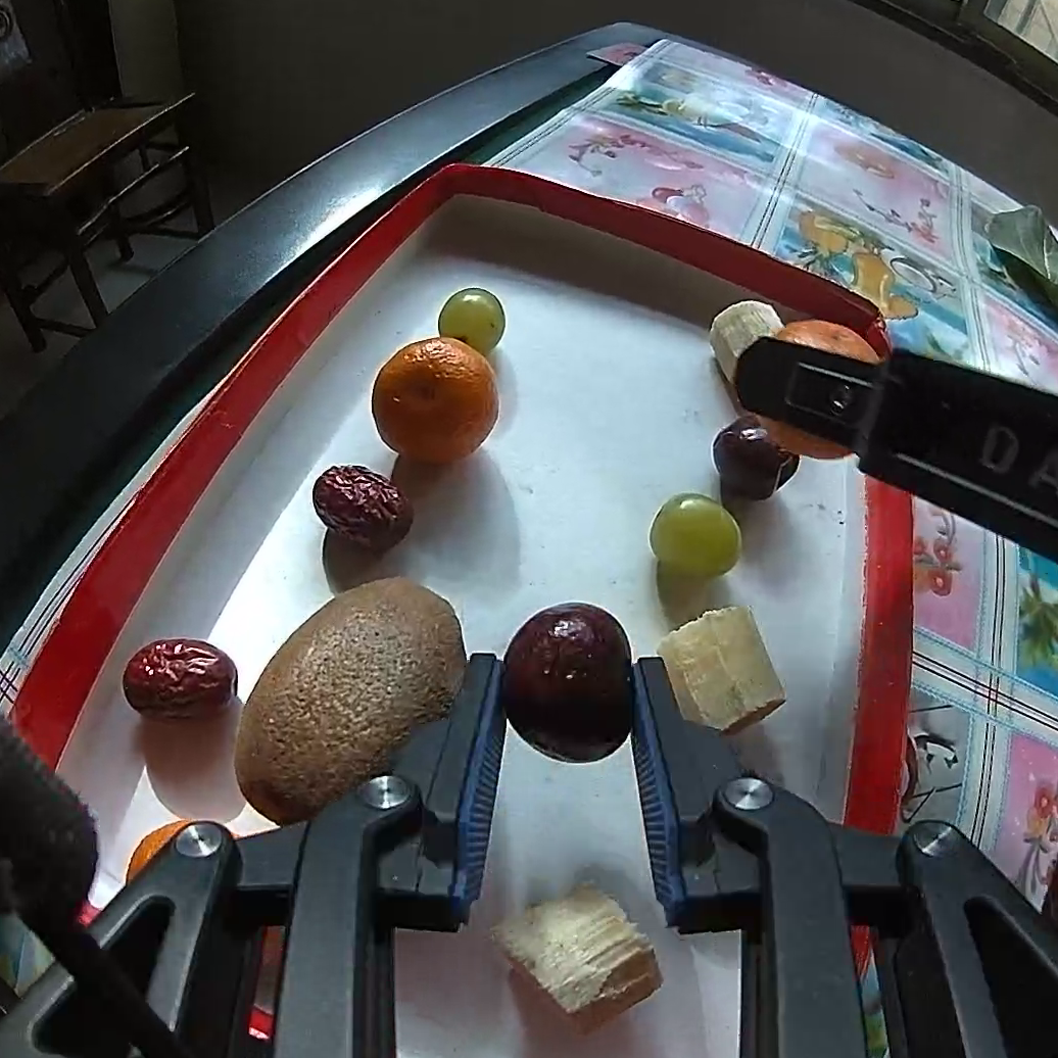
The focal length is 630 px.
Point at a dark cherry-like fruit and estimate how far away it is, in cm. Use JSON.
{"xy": [565, 676], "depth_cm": 10.9}
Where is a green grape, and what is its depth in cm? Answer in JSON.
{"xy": [695, 533], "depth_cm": 16.9}
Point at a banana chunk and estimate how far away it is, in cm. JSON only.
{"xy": [576, 948], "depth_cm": 9.8}
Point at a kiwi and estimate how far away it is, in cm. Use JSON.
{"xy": [378, 662], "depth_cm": 11.7}
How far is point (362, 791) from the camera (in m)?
0.08
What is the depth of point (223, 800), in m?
0.13
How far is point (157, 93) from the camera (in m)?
1.14
